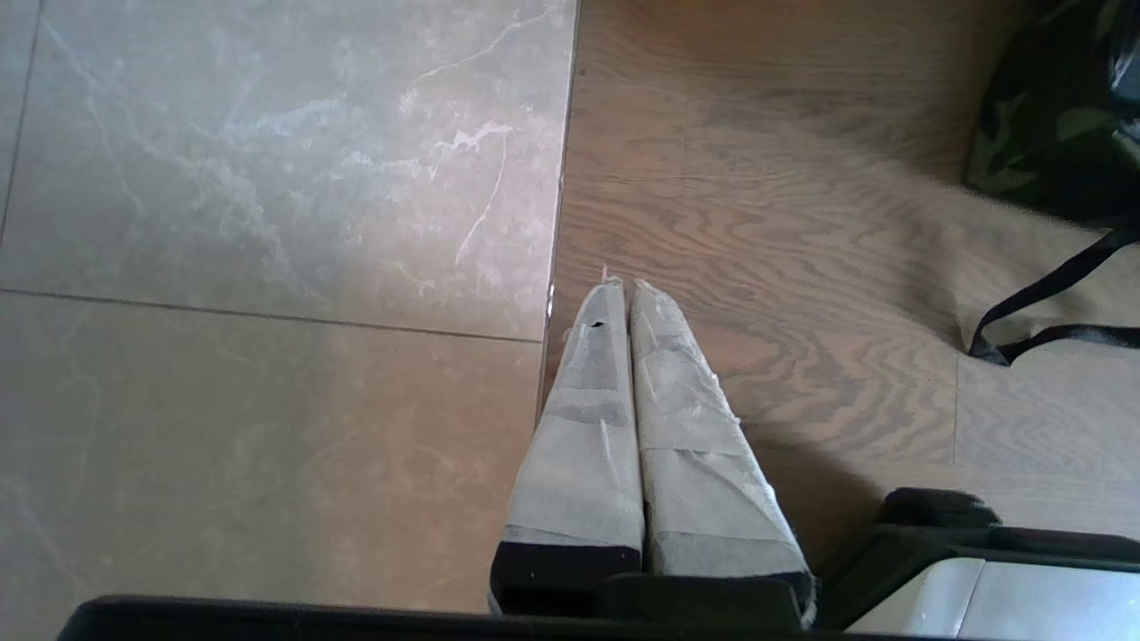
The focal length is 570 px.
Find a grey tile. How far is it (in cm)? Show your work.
Pixel: (290, 158)
Edge pixels: (25, 118), (559, 170)
Span in the image = sqrt((559 - 25)**2 + (170 - 118)**2) = 537 px
True span ~ 58.9 cm
Depth = focal length * true span / span in the image = 570 * 58.9 / 537 = 62.5 cm
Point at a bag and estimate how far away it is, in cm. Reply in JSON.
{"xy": [1054, 152], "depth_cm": 50.2}
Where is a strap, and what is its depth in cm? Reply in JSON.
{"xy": [1122, 336], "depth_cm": 57.2}
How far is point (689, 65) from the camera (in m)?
0.622
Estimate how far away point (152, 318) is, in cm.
59.7
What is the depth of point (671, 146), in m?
0.615
